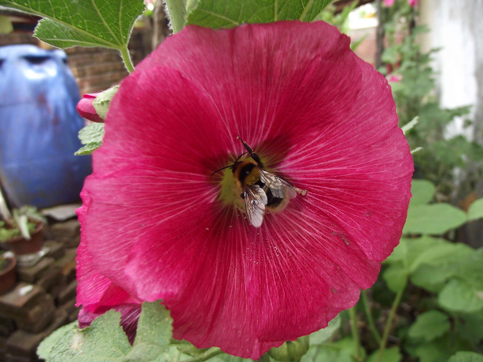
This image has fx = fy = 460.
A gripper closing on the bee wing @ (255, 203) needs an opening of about 7 millimetres.
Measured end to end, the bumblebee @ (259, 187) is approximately 25 millimetres.
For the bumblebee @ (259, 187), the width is 12 millimetres.
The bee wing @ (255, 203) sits 137 millimetres from the camera.
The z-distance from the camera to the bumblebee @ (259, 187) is 139 millimetres.
